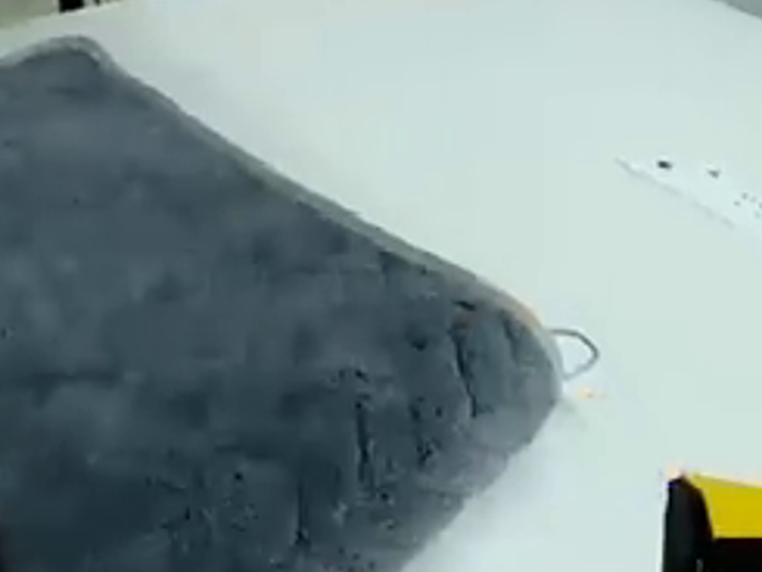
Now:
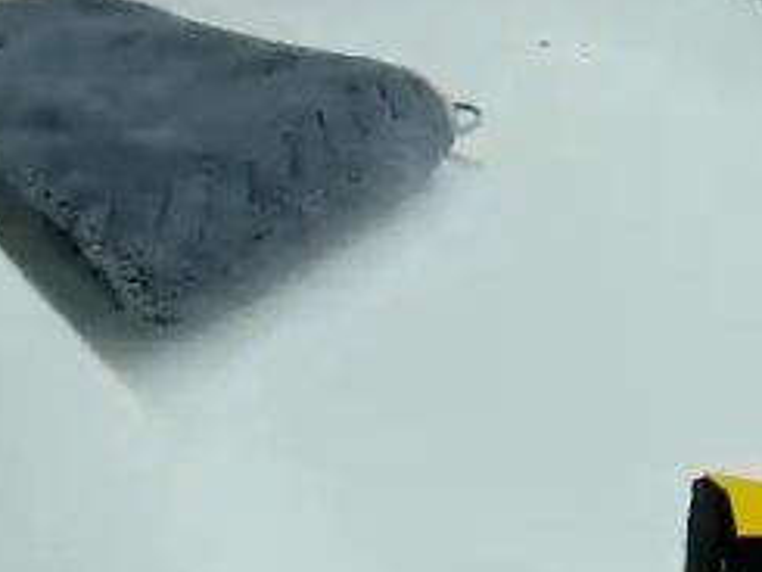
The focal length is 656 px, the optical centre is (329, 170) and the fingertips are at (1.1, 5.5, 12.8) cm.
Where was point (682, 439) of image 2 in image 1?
out of view
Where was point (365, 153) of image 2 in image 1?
[419, 488]
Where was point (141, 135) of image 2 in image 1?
[87, 410]
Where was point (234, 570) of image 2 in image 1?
out of view
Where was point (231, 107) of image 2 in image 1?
[236, 352]
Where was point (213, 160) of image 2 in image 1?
[174, 502]
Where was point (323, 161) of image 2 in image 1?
[349, 510]
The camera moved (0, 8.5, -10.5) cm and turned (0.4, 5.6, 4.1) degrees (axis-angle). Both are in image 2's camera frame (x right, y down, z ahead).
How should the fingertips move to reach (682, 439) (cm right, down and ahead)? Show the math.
In image 1: out of view, so can't triangulate
Estimated depth ≈ 18.0 cm
Right of the camera ≈ 11.6 cm
Down from the camera ≈ 8.8 cm
From the fingertips = (right, down, depth) − fingertips = (11.6, 8.8, 18.0) − (1.1, 5.5, 12.8) = (10.5, 3.3, 5.2) cm
Is that point where the fingertips would close? no
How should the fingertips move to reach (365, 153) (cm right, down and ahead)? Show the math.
In image 1: (419, 488)
Lens distortion: significant, but it mostly cancels in the depth
Corrected for the turn = (419, 488) rotated by (-0.4, -5.6, -4.1) degrees = (377, 485)
Parallax in y = 485 − 153 = 332 px
Pixels from centre = 485 − 170 = 315 px
Depth = (focal length × move down − pixels from centre × move ahead) ÷ parallax = (656 × 8.5 − 315 × (-10.5)) ÷ 332 = (5576 − (-3307.5)) ÷ 332 = 8883.5 ÷ 332 = 26.8 cm
Right of the camera = (x − centre x) × depth ÷ focal length = (365 − 329) × 26.8 ÷ 656 = 1.5 cm
Down from the camera = (y − centre y) × depth ÷ focal length = (153 − 170) × 26.8 ÷ 656 = -0.7 cm
From the fingertips = (right, down, depth) − fingertips = (1.5, -0.7, 26.8) − (1.1, 5.5, 12.8) = (0.4, -6.2, 14.0) cm
Is that point where the fingertips would close? no
